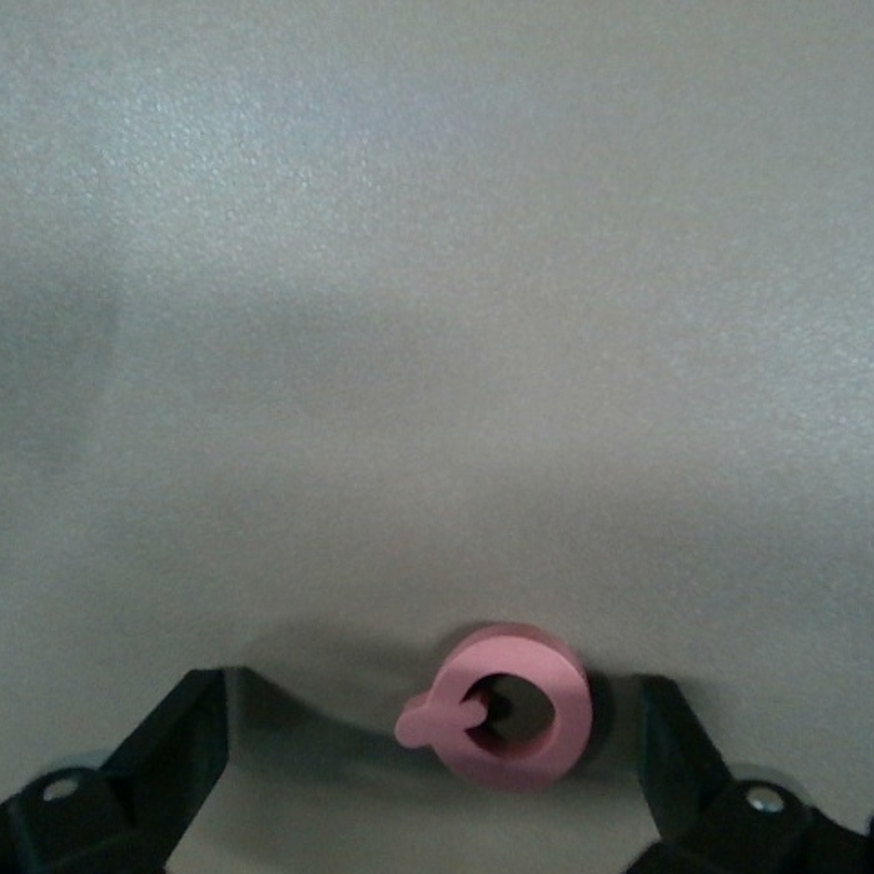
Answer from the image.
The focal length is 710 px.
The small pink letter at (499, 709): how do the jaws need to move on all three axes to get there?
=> right by 1.5 centimeters, up by 1.1 centimeters and back by 2.1 centimeters
